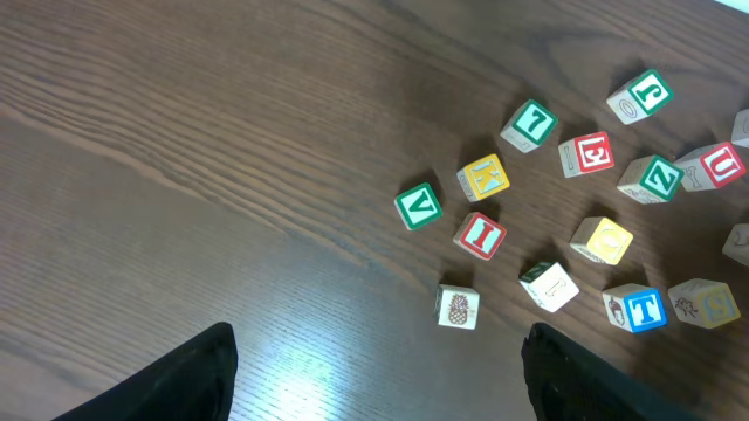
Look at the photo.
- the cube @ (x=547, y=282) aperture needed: 3.4 centimetres
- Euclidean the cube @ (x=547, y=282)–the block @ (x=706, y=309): 13.2 centimetres
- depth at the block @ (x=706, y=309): 30.8 centimetres
